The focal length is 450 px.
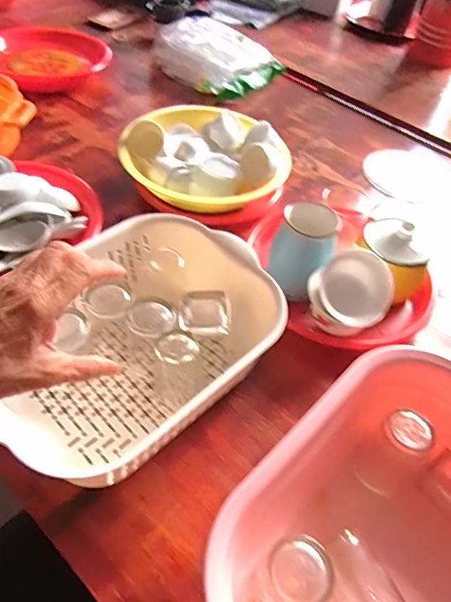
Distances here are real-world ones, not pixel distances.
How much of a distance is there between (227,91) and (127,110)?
0.655 feet

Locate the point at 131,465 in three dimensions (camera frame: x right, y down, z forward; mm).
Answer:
(-85, 149, 412)

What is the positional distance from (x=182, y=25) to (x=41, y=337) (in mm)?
924

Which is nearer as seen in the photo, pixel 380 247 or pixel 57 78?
pixel 380 247

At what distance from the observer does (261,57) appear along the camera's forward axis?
987 mm

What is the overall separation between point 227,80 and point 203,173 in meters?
0.348

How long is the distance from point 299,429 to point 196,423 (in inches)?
5.86

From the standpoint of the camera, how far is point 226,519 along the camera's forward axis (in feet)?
1.033

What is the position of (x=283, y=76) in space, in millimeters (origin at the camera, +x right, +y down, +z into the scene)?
(128, -496, 1005)

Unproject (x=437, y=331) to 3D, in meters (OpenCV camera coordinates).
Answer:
(0.270, 0.039, 0.579)

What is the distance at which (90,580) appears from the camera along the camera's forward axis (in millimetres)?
381

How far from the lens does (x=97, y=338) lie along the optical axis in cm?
53.5

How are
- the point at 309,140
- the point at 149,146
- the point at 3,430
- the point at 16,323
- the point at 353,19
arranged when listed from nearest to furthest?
the point at 16,323, the point at 3,430, the point at 149,146, the point at 309,140, the point at 353,19

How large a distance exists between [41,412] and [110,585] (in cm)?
17.7

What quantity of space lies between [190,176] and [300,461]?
0.440 metres

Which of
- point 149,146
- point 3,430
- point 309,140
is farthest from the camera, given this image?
point 309,140

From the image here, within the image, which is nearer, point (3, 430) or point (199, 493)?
point (3, 430)

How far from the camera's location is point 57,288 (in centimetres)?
31.3

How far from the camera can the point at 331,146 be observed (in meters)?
0.864

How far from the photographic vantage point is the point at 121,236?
0.523 meters

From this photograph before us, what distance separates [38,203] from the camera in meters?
0.593

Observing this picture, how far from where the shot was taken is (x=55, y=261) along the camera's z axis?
33.1 cm
